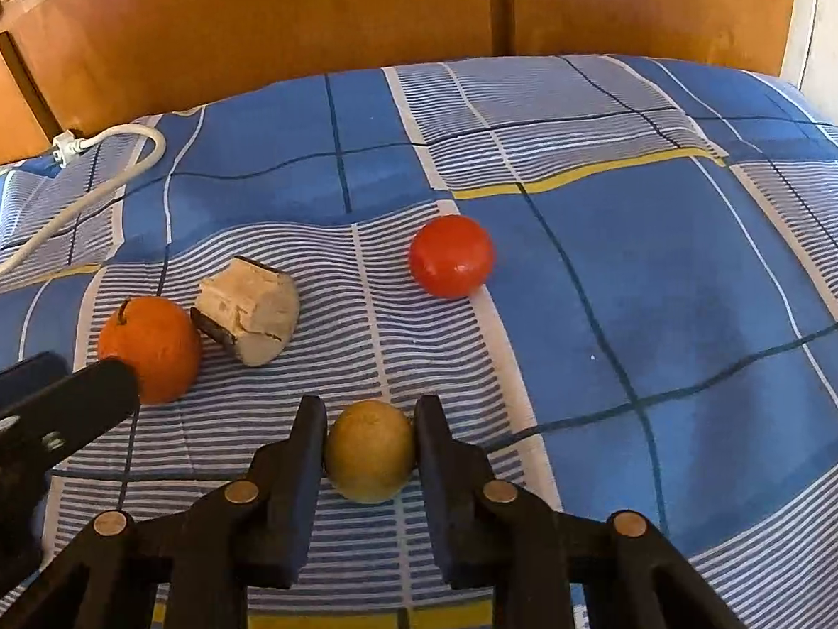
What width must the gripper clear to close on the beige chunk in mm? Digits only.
34
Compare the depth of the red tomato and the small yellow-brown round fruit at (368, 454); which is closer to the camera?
small yellow-brown round fruit
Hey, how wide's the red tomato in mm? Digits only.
28
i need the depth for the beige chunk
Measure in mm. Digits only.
131
